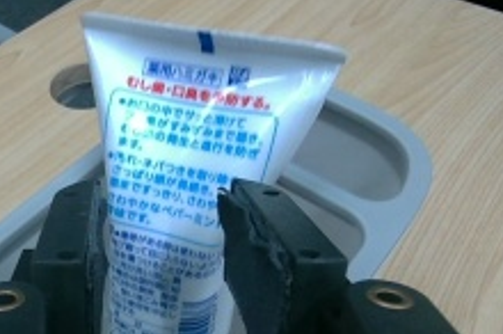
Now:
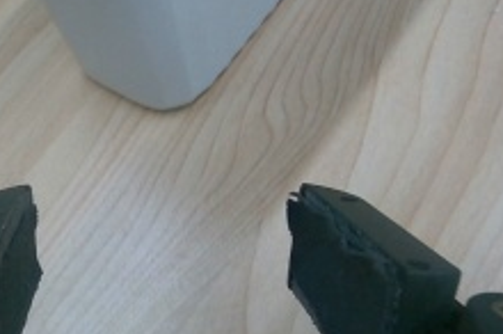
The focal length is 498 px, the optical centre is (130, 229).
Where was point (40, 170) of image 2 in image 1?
out of view
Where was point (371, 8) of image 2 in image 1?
out of view
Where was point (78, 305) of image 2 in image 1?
out of view
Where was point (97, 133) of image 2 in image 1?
out of view
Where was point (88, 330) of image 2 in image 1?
out of view
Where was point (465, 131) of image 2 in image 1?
out of view
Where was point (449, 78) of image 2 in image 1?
out of view
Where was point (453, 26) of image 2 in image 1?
out of view
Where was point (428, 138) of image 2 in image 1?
out of view
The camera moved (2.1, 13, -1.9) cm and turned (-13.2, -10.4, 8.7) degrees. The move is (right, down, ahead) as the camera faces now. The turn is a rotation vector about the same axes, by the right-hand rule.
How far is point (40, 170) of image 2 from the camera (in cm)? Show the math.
Same point in image 1: out of view, so can't triangulate
Estimated depth ≈ 22.2 cm
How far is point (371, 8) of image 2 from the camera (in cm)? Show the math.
Same point in image 1: out of view, so can't triangulate
Estimated depth ≈ 20.5 cm
